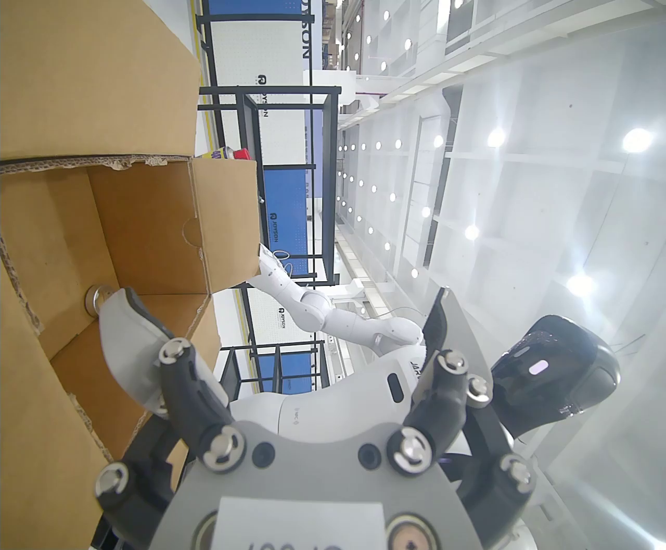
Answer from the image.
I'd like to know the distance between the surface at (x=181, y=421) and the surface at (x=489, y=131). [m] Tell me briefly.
Around 5.3m, point to point.
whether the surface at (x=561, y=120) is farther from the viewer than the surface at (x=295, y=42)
Yep
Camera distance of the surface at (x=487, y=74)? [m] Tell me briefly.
It's roughly 3.8m from the lens.
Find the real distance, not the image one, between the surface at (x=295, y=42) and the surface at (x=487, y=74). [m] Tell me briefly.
Around 3.4m, point to point.
